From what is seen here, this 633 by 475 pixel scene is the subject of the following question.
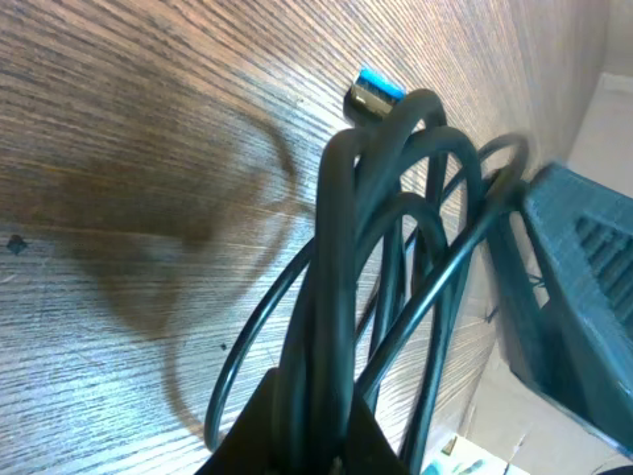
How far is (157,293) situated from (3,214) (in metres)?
0.053

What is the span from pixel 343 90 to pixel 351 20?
2.7cm

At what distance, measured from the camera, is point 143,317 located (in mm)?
137

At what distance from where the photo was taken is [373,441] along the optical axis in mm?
63

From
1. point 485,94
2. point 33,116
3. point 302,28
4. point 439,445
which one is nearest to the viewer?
point 33,116

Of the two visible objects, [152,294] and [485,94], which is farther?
[485,94]

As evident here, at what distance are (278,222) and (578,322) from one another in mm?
110

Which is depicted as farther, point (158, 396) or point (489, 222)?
point (158, 396)

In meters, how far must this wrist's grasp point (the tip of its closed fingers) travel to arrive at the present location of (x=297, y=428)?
0.028

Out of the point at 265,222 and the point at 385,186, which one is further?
the point at 265,222

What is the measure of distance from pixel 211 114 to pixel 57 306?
0.232ft

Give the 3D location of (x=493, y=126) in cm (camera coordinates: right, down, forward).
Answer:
(15.6, -9.8, 37.7)

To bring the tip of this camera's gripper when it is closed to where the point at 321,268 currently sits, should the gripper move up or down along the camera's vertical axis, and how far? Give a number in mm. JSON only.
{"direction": "up", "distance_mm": 29}

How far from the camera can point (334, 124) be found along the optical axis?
187mm

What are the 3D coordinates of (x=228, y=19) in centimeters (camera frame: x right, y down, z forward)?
(-2.6, -6.5, 12.7)

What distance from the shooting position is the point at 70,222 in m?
0.108

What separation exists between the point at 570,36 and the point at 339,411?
585 mm

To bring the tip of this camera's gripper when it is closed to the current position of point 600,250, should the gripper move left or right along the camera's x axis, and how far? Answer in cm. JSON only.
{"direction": "right", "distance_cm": 7.9}

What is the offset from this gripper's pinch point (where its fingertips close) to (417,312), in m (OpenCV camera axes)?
(0.030, -0.014, 0.021)

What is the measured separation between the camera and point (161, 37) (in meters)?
0.112

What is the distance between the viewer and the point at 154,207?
127 mm

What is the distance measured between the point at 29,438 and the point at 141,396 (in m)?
0.035

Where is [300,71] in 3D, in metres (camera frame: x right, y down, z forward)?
(-0.006, -0.061, 0.158)

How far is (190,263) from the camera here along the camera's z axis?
0.479ft

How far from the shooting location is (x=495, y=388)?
883 mm

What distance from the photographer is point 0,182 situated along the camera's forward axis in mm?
93

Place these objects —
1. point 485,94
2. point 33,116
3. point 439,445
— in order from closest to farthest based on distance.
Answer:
1. point 33,116
2. point 485,94
3. point 439,445
